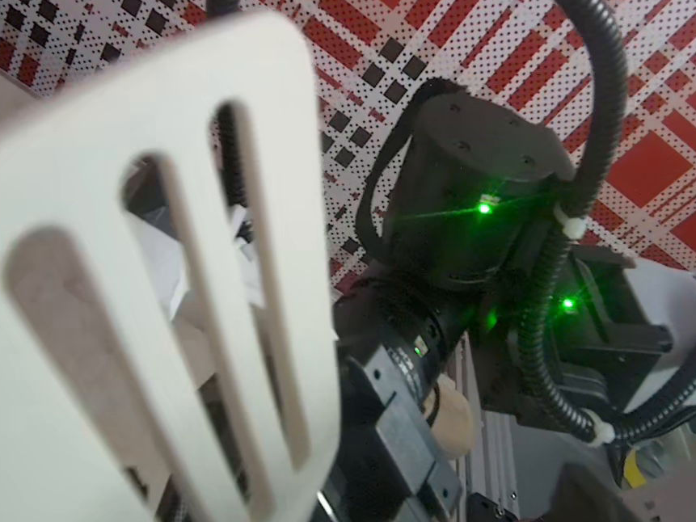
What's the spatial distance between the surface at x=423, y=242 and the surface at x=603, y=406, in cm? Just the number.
11.5

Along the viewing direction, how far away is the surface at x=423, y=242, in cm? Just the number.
22.0

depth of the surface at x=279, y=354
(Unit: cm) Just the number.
8.4

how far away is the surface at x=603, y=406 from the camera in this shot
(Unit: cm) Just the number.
25.6

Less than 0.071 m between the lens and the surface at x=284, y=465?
No

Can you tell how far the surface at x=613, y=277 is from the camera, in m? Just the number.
0.275

